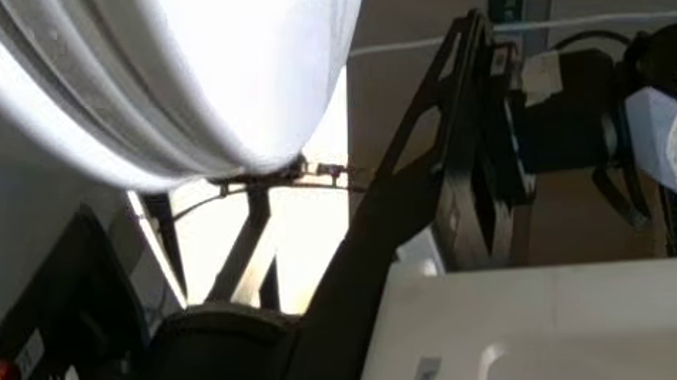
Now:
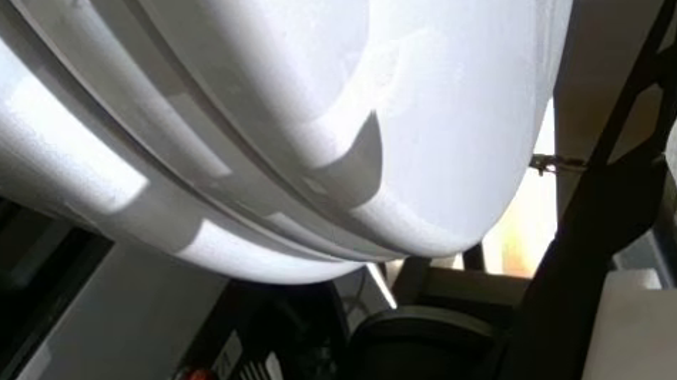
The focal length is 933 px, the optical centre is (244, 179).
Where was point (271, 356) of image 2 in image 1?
[71, 370]
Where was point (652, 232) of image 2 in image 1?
[429, 229]
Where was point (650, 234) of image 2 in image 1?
[427, 230]
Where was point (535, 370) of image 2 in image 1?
[326, 348]
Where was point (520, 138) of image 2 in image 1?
[317, 87]
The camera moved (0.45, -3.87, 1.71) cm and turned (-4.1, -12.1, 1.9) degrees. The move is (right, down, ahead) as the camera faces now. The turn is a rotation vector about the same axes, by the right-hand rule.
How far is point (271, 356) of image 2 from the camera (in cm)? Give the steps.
Same point in image 1: (71, 370)
Lens distortion: small
With the camera's turn undone = (71, 370) rotated by (4.1, 12.1, -1.9) degrees = (276, 301)
Parallax in y = 301 − 356 = -55 px
Pixels from centre = 301 − 179 = 122 px
Depth = (focal length × move down − pixels from centre × move ahead) ÷ parallax = (933 × (-3.87) − 122 × 1.71) ÷ (-55) = (-3610.71 − 208.62) ÷ (-55) = -3819.33 ÷ (-55) = 69.4 cm
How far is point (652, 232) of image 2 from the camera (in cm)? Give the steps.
Same point in image 1: (429, 229)
Lens distortion: small
With the camera's turn undone = (429, 229) rotated by (4.1, 12.1, -1.9) degrees = (646, 153)
Parallax in y = 153 − 232 = -79 px
Pixels from centre = 153 − 179 = -26 px
Depth = (focal length × move down − pixels from centre × move ahead) ÷ parallax = (933 × (-3.87) − (-26) × 1.71) ÷ (-79) = (-3610.71 − (-44.46)) ÷ (-79) = -3566.25 ÷ (-79) = 45.1 cm
